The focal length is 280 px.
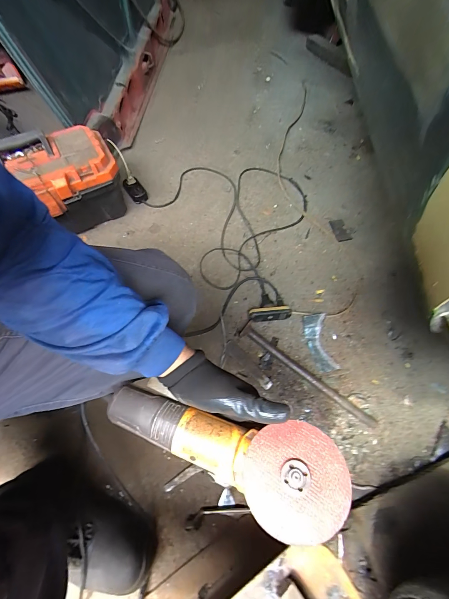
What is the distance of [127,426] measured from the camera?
35.3 centimetres

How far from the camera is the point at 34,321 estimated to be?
28.6 centimetres

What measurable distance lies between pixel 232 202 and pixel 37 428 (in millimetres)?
810

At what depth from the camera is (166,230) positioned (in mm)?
860

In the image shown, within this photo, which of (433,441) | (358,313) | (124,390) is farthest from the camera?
(358,313)

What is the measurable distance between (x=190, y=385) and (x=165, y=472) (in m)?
0.39

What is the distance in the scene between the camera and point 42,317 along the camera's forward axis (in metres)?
0.28

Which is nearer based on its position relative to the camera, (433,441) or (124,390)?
(124,390)

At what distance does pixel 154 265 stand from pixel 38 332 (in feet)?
0.59

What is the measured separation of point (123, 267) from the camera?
1.314 ft

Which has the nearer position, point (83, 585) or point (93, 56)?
point (83, 585)

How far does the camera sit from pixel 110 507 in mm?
528

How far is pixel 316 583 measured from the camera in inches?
13.17

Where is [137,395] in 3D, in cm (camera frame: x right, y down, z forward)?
(-11.3, 12.5, 36.6)

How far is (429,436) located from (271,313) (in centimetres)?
45.3

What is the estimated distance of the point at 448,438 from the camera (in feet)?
2.10

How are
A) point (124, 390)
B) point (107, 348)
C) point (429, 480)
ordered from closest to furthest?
point (107, 348), point (124, 390), point (429, 480)

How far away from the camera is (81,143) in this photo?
2.355ft

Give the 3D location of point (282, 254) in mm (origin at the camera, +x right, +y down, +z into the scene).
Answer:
(175, -137, 853)

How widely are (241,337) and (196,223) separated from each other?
0.40 m

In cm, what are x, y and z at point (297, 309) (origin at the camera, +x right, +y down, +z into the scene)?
(20.1, 2.7, 77.6)

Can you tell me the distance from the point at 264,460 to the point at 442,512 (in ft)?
1.73

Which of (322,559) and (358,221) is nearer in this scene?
(322,559)
